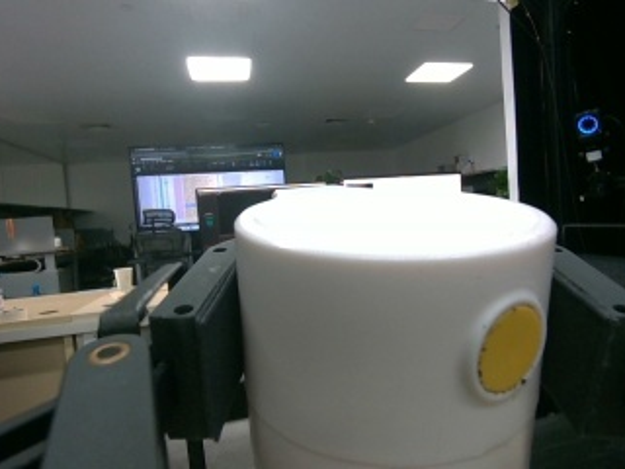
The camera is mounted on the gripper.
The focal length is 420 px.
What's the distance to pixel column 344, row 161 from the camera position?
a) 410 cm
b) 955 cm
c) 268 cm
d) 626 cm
d)
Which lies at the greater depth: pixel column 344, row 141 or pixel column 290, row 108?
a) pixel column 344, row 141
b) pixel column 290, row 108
a)
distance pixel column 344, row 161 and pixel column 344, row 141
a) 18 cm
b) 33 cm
b)
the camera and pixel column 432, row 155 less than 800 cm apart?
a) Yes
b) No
a)
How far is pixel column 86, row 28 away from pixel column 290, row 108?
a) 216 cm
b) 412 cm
a)
